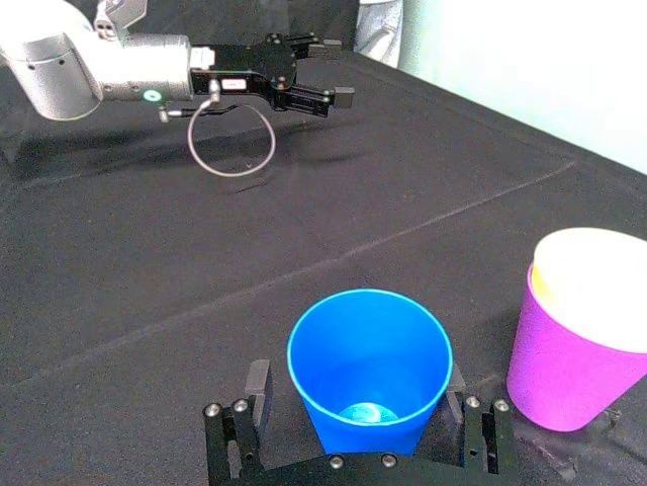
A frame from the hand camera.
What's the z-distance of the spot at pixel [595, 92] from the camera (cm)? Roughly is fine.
68 centimeters
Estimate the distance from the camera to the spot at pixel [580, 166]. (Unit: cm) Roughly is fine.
42 centimeters
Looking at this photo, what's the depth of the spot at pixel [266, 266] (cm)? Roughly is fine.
32 centimeters
